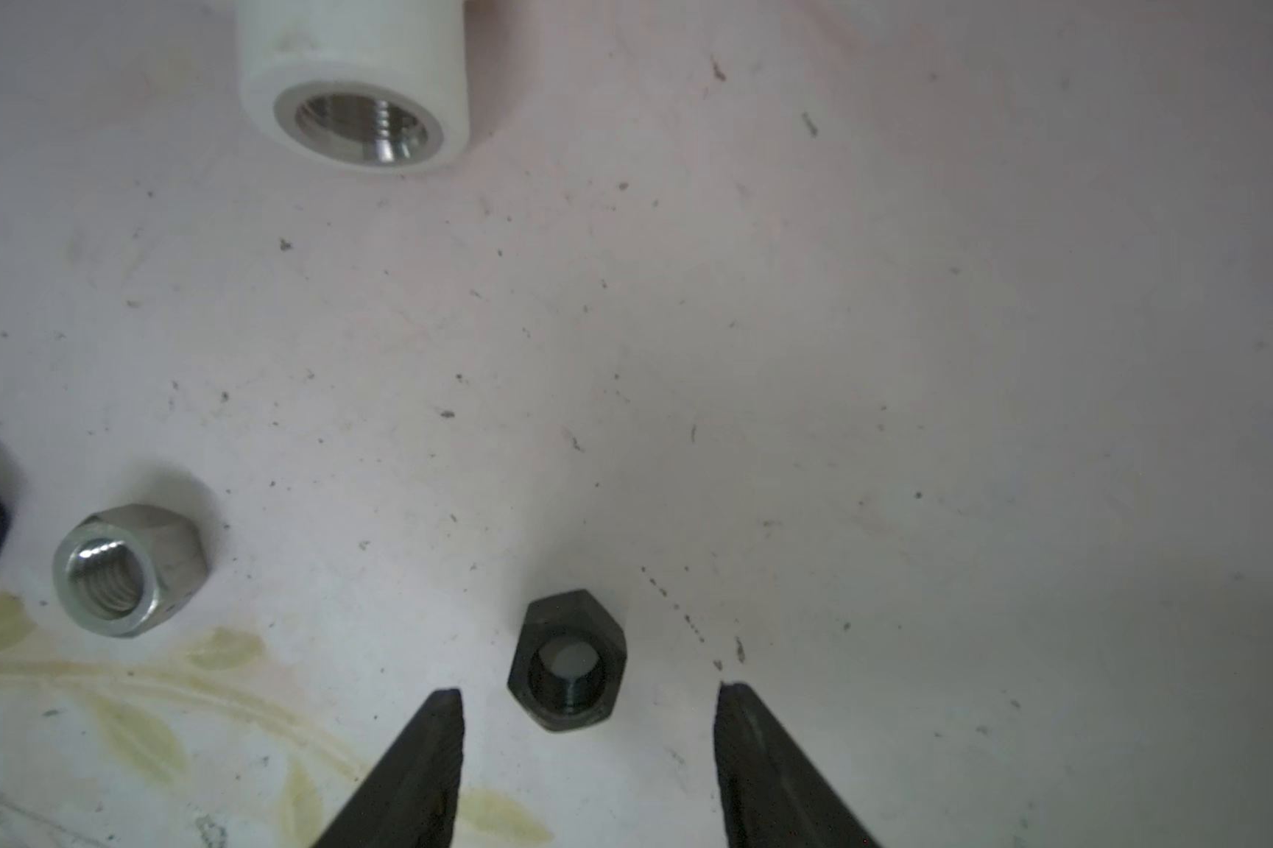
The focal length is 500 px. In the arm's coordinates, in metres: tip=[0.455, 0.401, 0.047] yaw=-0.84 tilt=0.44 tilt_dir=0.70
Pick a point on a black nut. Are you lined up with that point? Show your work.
Black nut: at (570, 657)
Spot straight below the gripper: (586, 674)
Error right in the image ≈ -0.004 m
Error up in the image ≈ 0.002 m
Image right, in the arm's axes = (cos(yaw), sin(yaw)) = (cos(-0.84), sin(-0.84)) = (0.667, -0.745)
Image up, in the arm's axes = (-sin(yaw), cos(yaw)) = (0.745, 0.667)
Move = error right × image right + error up × image up = -0.004 × (0.667, -0.745) + 0.002 × (0.745, 0.667) = (-0.001, 0.004) m
Target = tip + move = (0.455, 0.401) + (-0.001, 0.004) = (0.454, 0.405) m
Length of the move = √((-0.001)² + 0.004²) = 0.004 m
Lined up (within 0.02 m)? 0.004 < 0.02, so yes
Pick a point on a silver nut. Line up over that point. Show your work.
Silver nut: at (128, 562)
Spot straight below the gripper: (586, 674)
Error right in the image ≈ -0.107 m
Error up in the image ≈ 0.021 m
Image right, in the arm's axes = (cos(yaw), sin(yaw)) = (cos(-0.84), sin(-0.84)) = (0.667, -0.745)
Image up, in the arm's axes = (-sin(yaw), cos(yaw)) = (0.745, 0.667)
Move = error right × image right + error up × image up = -0.107 × (0.667, -0.745) + 0.021 × (0.745, 0.667) = (-0.056, 0.094) m
Target = tip + move = (0.455, 0.401) + (-0.056, 0.094) = (0.399, 0.495) m
Length of the move = √((-0.056)² + 0.094²) = 0.109 m
Lined up before moving (within 0.02 m)? 0.109 ≥ 0.02, so no
